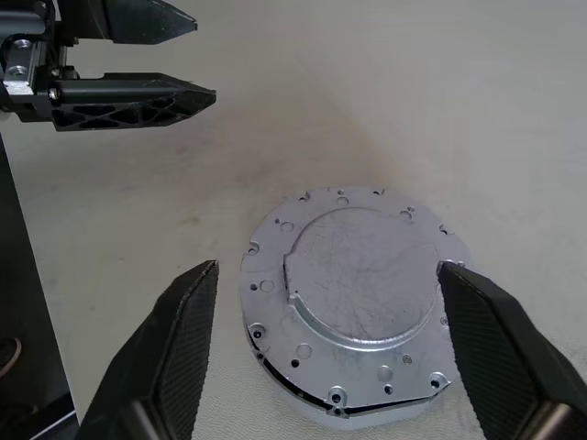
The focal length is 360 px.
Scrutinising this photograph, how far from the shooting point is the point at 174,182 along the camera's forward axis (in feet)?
0.77

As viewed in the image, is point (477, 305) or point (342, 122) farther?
point (342, 122)

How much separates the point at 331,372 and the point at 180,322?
65 mm

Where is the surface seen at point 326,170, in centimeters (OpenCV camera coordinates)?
(2.3, -3.1, 23.4)

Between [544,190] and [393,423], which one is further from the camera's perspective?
[544,190]

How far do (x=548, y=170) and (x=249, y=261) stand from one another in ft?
0.64

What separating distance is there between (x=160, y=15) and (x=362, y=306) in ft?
0.57

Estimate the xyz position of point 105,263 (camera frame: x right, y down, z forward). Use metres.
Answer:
(-0.101, 0.025, 0.196)

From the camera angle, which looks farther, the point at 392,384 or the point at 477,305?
the point at 392,384

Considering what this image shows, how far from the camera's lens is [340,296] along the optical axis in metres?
0.13

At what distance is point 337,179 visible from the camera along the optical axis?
0.748 ft

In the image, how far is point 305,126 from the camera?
0.27 metres

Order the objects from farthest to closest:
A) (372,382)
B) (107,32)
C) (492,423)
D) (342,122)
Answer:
(342,122)
(107,32)
(372,382)
(492,423)

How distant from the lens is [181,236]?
0.20 m

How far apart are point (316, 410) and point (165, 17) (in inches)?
7.71

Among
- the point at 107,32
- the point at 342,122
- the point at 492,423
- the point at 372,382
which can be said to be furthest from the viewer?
the point at 342,122

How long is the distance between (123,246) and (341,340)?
14.1 centimetres

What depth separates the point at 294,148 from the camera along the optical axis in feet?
0.83

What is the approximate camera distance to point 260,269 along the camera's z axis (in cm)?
14.7

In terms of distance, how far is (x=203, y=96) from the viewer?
6.31 inches

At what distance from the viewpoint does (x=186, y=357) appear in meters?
0.07

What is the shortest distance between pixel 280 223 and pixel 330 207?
0.082ft

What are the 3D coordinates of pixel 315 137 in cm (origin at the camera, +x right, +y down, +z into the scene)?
(1.8, -5.8, 25.9)
